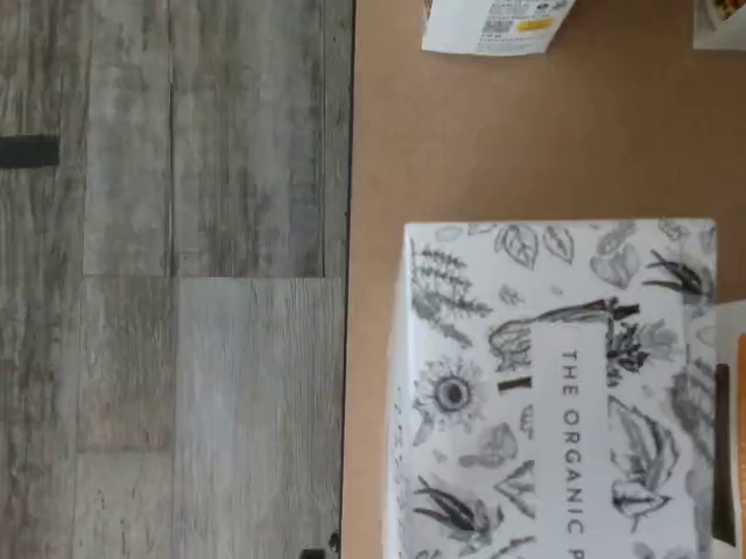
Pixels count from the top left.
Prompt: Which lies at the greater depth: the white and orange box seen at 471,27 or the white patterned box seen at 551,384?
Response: the white and orange box

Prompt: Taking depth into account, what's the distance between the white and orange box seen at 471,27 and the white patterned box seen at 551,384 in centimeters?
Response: 20.7 centimeters

